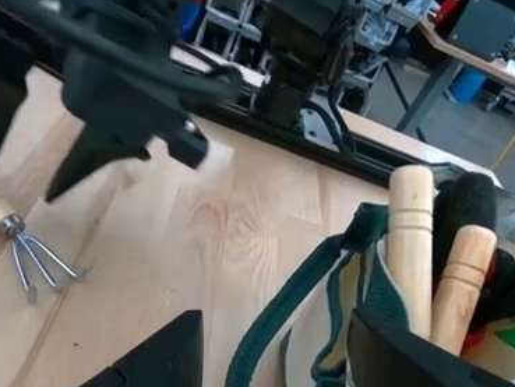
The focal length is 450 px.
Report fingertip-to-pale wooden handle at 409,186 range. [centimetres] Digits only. 10.2
